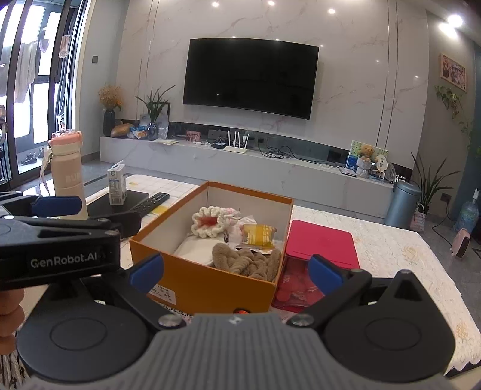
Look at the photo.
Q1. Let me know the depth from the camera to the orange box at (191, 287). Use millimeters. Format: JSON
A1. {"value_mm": 284}

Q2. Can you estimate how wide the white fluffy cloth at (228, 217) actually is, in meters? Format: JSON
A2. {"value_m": 0.078}

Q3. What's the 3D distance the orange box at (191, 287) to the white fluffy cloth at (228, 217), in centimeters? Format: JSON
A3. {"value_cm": 16.6}

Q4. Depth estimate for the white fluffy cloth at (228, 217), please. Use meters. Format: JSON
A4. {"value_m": 0.418}

